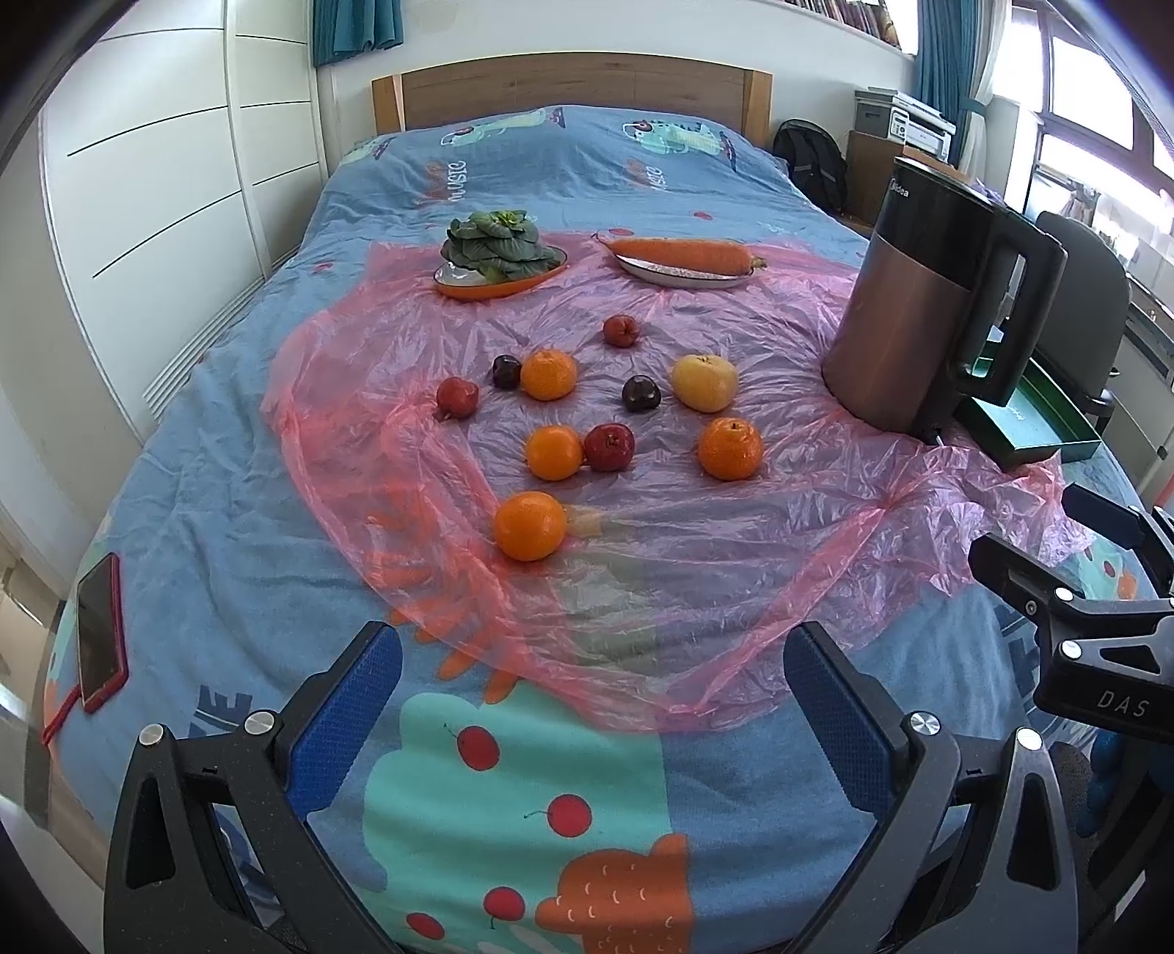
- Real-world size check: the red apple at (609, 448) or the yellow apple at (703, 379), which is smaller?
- the red apple
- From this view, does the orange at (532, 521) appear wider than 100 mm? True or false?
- false
